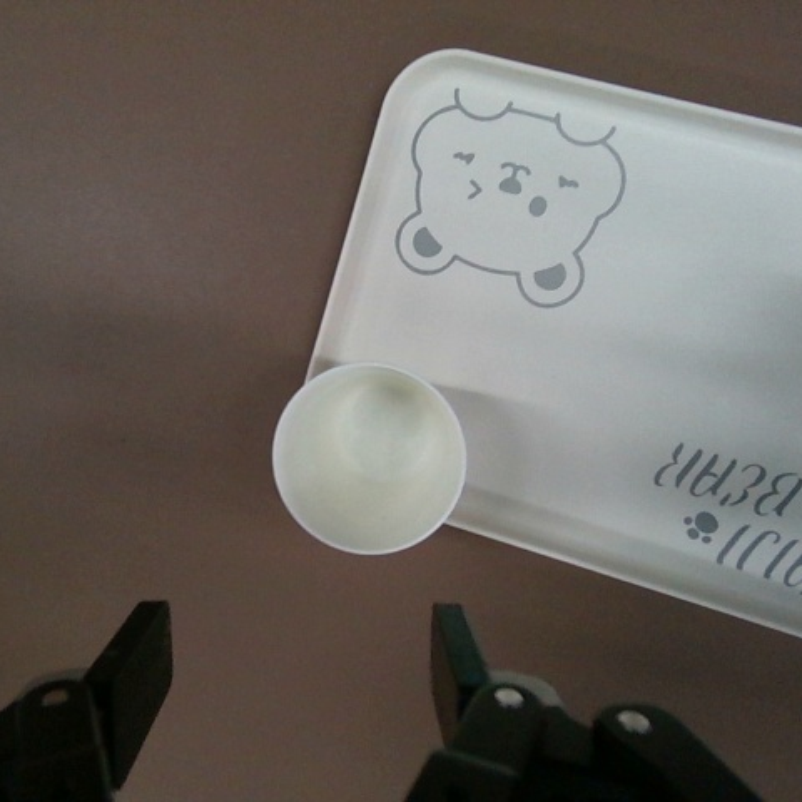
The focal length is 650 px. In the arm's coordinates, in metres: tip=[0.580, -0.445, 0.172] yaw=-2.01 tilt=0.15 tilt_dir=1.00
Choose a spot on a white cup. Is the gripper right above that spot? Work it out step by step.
White cup: at (370, 458)
Spot straight below the gripper: (349, 549)
Gap right in the picture ≈ 0.000 m
Gap up in the picture ≈ 0.024 m
Picture right, in the arm's axes = (cos(yaw), sin(yaw)) = (cos(-2.01), sin(-2.01)) = (-0.425, -0.905)
Picture up, in the arm's axes = (-sin(yaw), cos(yaw)) = (0.905, -0.425)
Move = gap right × picture right + gap up × picture up = 0.000 × (-0.425, -0.905) + 0.024 × (0.905, -0.425) = (0.022, -0.010) m
Goal = tip + move = (0.580, -0.445) + (0.022, -0.010) = (0.602, -0.455) m
Length of the move = √(0.022² + (-0.010)²) = 0.024 m
Lined up (within 0.02 m)? 0.024 ≥ 0.02, so no
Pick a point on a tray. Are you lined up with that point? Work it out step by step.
Tray: at (622, 274)
Spot straight below the gripper: (349, 549)
Gap right in the picture ≈ 0.124 m
Gap up in the picture ≈ 0.112 m
Picture right, in the arm's axes = (cos(yaw), sin(yaw)) = (cos(-2.01), sin(-2.01)) = (-0.425, -0.905)
Picture up, in the arm's axes = (-sin(yaw), cos(yaw)) = (0.905, -0.425)
Move = gap right × picture right + gap up × picture up = 0.124 × (-0.425, -0.905) + 0.112 × (0.905, -0.425) = (0.049, -0.160) m
Goal = tip + move = (0.580, -0.445) + (0.049, -0.160) = (0.629, -0.605) m
Length of the move = √(0.049² + (-0.160)²) = 0.167 m
Lined up (within 0.02 m)? 0.167 ≥ 0.02, so no
